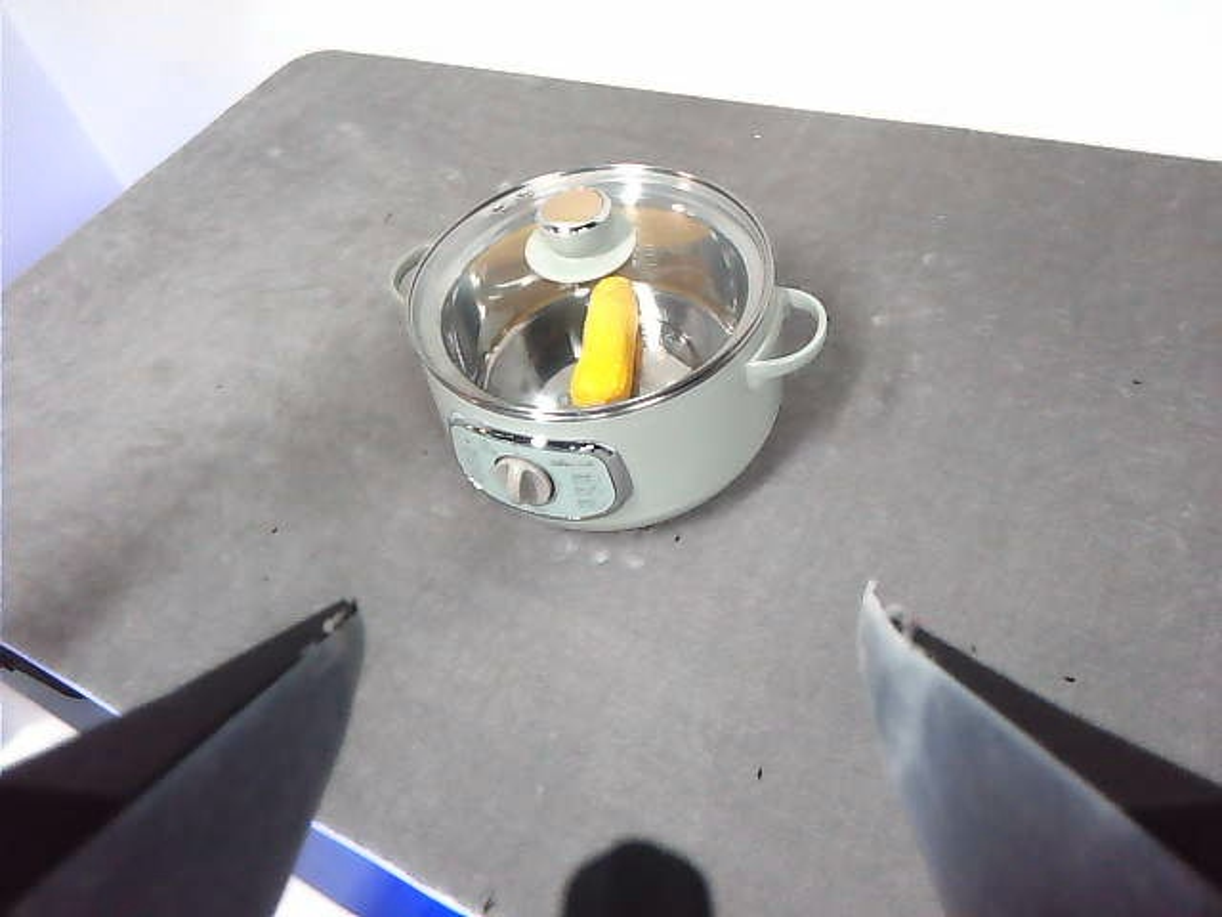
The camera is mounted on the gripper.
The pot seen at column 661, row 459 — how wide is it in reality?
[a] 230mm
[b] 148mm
a
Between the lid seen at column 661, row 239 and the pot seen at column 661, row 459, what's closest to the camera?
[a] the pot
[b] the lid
a
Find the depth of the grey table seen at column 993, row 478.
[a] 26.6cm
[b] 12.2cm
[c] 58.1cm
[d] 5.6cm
c
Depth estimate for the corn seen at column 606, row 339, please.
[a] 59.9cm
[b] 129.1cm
a
